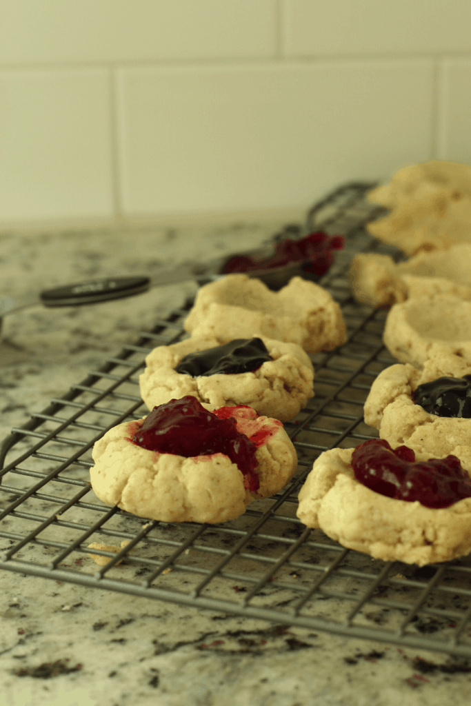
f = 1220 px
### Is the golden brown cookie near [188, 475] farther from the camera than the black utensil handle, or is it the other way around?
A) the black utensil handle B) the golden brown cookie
A

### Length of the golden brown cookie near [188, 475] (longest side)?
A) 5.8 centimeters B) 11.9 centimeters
A

